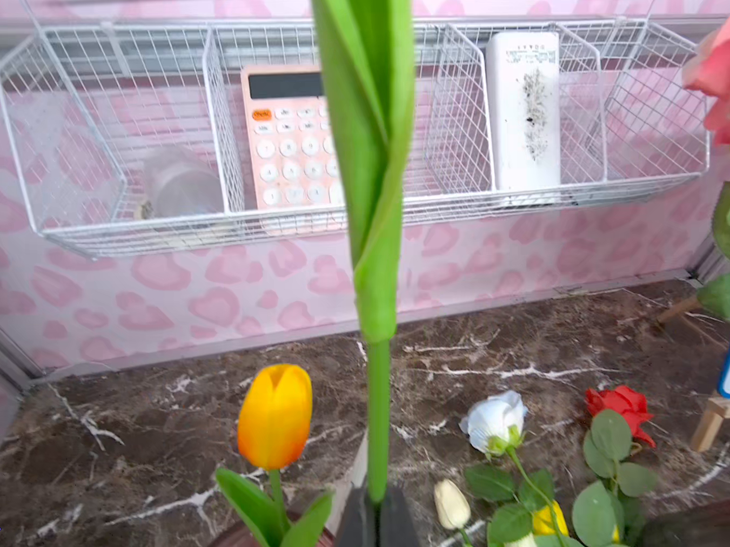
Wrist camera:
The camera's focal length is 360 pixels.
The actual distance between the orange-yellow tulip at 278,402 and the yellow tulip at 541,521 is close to 36.4 cm.
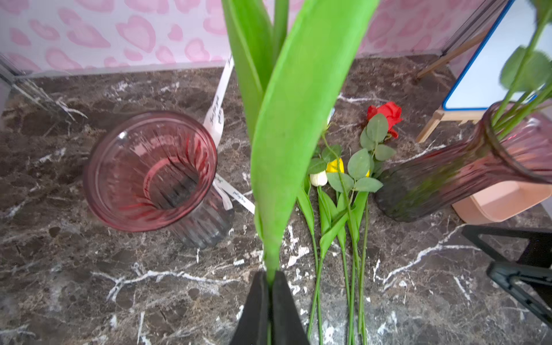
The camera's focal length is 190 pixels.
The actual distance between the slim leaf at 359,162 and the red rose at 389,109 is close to 14.0 cm.
